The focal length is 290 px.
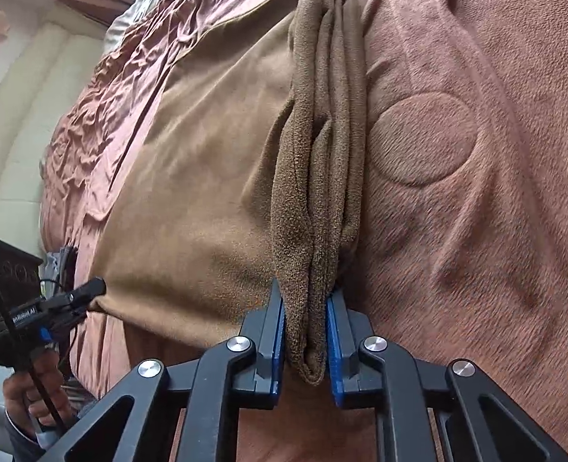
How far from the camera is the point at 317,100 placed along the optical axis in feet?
0.425

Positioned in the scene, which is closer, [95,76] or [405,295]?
[405,295]

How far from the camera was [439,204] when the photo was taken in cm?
11.4

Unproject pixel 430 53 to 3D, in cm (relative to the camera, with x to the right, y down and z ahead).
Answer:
(8.1, -10.0, 13.4)

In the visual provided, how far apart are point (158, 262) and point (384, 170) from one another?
0.151 metres

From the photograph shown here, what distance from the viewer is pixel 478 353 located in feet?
0.299

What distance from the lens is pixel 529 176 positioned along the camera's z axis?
9.1 cm

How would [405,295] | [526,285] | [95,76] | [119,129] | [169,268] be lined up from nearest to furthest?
[526,285] < [405,295] < [169,268] < [119,129] < [95,76]

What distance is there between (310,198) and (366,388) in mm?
77

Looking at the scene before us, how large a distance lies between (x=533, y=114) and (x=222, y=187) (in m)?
0.175

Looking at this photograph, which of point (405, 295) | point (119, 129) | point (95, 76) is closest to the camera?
point (405, 295)

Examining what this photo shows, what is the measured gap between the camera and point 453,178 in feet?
0.368

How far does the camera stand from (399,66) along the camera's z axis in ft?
0.477

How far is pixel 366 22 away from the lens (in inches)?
6.56

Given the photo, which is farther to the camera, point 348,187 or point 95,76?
point 95,76

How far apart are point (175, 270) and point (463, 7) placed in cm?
24.6

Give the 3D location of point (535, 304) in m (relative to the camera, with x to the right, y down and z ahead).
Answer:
(0.093, 0.029, 0.081)

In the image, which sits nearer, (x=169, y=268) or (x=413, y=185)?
(x=413, y=185)

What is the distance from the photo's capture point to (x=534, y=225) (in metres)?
0.087

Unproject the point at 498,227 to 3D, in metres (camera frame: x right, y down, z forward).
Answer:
(0.083, 0.000, 0.096)

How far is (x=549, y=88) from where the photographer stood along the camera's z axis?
0.292ft

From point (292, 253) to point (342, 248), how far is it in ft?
0.071

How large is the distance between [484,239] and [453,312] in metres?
0.031
